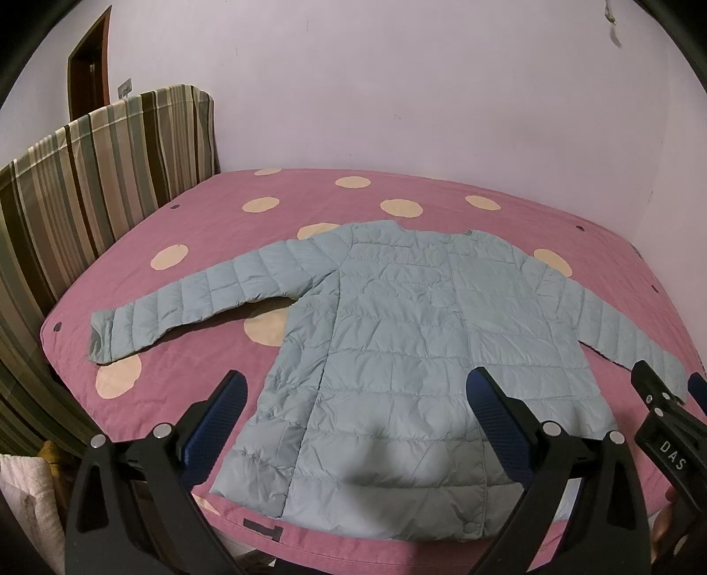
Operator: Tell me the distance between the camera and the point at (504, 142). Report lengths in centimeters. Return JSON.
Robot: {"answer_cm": 77.0}
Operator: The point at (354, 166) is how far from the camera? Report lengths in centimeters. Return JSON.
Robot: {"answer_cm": 101.4}
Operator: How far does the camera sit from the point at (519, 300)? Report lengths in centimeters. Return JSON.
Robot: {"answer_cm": 38.8}
